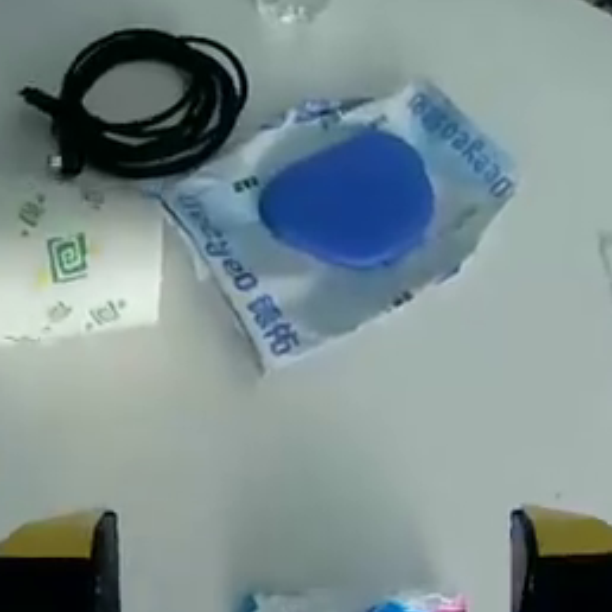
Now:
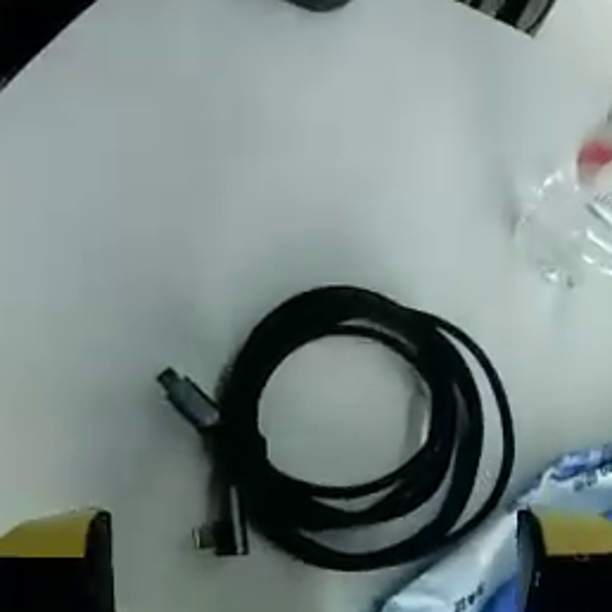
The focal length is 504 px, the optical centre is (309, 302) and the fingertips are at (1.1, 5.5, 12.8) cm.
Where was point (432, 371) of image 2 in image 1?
[194, 69]
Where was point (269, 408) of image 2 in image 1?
[89, 98]
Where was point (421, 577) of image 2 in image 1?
[200, 168]
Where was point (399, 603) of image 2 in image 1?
[187, 183]
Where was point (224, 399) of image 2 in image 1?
[61, 96]
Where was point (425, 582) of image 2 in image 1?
[205, 170]
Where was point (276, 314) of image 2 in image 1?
[88, 51]
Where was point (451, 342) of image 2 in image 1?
[204, 50]
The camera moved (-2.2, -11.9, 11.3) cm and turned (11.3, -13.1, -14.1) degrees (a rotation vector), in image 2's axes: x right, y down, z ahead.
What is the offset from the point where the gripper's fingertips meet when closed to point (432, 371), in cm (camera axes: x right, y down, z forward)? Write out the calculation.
Match in image 1: (194, 69)
Lens distortion: too large to triangulate
Estimated depth ~ 19.4 cm
Right of the camera ~ 4.9 cm
Down from the camera ~ 2.7 cm
From the fingertips = (right, down, depth) - fingertips = (4.9, 2.7, 19.4) - (1.1, 5.5, 12.8) = (3.8, -2.8, 6.6) cm
Between the fingers? no
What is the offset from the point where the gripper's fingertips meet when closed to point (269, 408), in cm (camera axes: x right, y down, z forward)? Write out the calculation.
Match in image 1: (89, 98)
Lens distortion: too large to triangulate
Estimated depth ~ 18.4 cm
Right of the camera = (x - centre x) * depth / focal length = (269 - 309) * 18.4 / 504 = -1.5 cm
Down from the camera = (y - centre y) * depth / focal length = (408 - 302) * 18.4 / 504 = 3.9 cm
From the fingertips = (right, down, depth) - fingertips = (-1.5, 3.9, 18.4) - (1.1, 5.5, 12.8) = (-2.6, -1.6, 5.6) cm
Between the fingers? no
